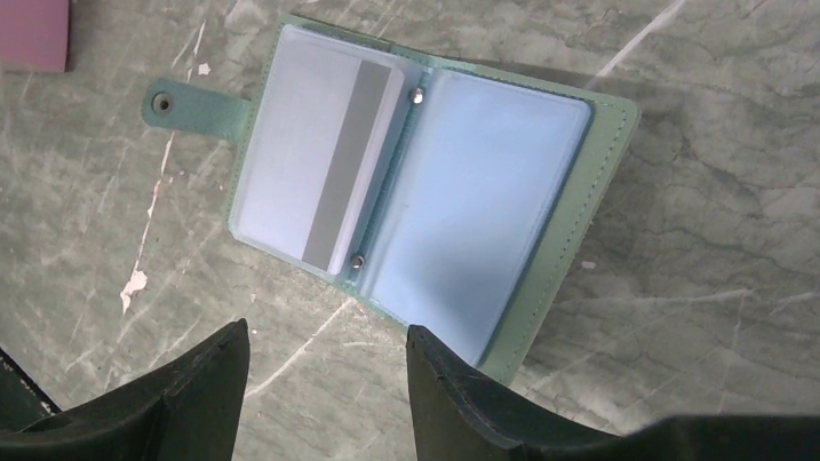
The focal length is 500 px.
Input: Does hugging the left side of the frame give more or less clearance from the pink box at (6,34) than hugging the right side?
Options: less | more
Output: less
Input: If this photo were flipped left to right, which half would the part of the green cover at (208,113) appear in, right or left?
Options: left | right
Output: right
